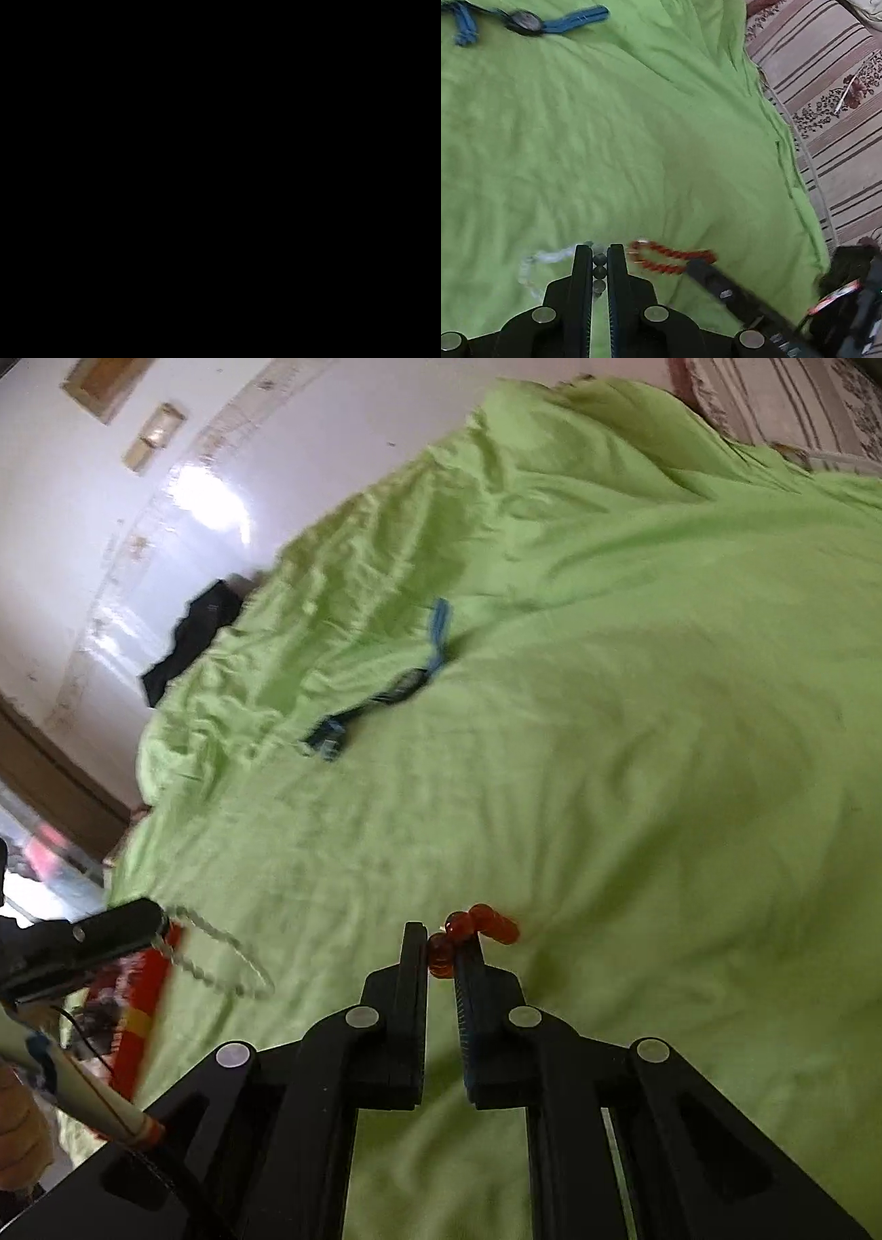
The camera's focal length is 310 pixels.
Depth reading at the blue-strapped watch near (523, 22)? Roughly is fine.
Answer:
11 inches
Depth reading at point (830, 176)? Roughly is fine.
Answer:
19 inches
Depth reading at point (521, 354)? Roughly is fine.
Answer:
2 inches
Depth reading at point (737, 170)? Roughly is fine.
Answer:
16 inches
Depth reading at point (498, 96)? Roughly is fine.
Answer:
9 inches
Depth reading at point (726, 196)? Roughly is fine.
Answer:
15 inches
